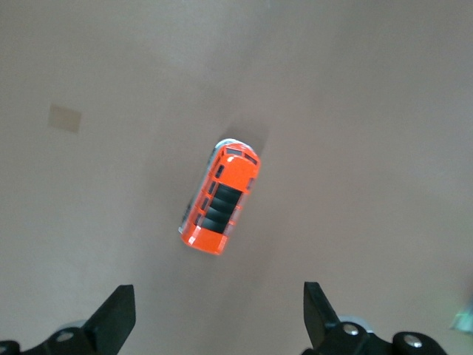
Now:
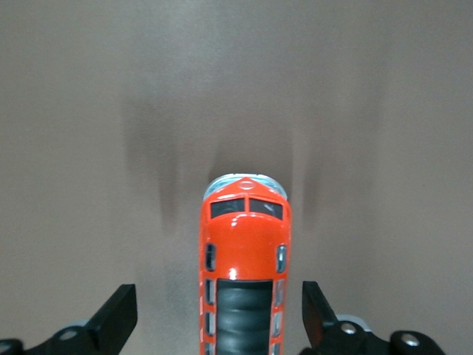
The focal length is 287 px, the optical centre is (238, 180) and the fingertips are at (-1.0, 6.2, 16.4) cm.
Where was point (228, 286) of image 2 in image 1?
[222, 188]
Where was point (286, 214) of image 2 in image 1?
[258, 165]
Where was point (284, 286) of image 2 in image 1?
[245, 197]
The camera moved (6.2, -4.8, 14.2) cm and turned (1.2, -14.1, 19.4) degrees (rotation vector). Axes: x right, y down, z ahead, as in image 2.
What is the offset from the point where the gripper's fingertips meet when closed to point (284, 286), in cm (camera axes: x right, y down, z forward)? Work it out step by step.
Match in image 1: (245, 197)
Lens distortion: small
Corrected for the turn = (245, 197) rotated by (-1.2, 14.1, -19.4) degrees = (323, 188)
Parallax in y = 188 - 286 = -98 px
Pixels from centre = 188 - 180 = 8 px
Depth = (focal length × move down - pixels from centre × move ahead) / parallax = (287 × (-4.8) - 8 × 14.2) / (-98) = (-1377.6 - 113.6) / (-98) = -1491.2 / (-98) = 15.2 cm
Right of the camera = (x - centre x) × depth / focal length = (284 - 238) × 15.2 / 287 = 2.4 cm
Down from the camera = (y - centre y) × depth / focal length = (286 - 180) × 15.2 / 287 = 5.6 cm
From the fingertips = (right, down, depth) - fingertips = (2.4, 5.6, 15.2) - (-1.0, 6.2, 16.4) = (3.4, -0.6, -1.2) cm
Would the fingertips close on that exact spot? maybe
